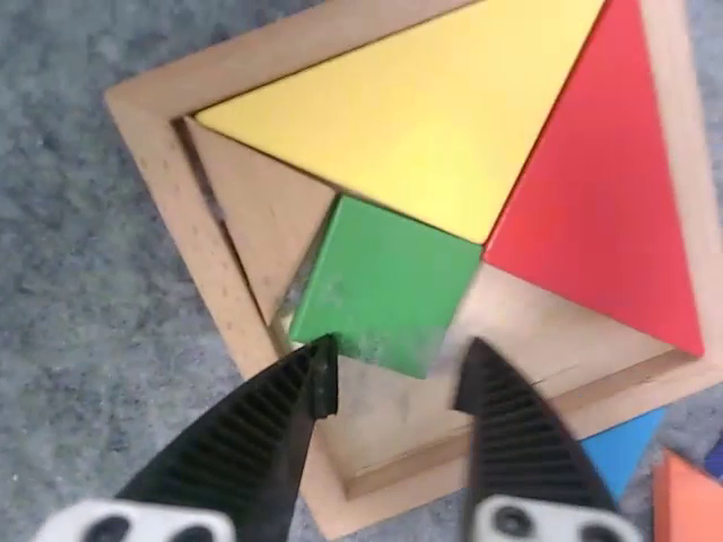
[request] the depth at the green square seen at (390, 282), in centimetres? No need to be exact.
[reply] That's 12 cm.
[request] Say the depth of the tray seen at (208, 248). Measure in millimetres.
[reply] I'd estimate 112 mm.
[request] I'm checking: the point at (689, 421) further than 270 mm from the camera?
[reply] no
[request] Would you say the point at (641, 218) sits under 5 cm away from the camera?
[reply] no
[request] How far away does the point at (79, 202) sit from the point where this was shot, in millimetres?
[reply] The depth is 115 mm.
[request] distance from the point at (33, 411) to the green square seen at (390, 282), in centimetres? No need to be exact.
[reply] Around 9 cm.
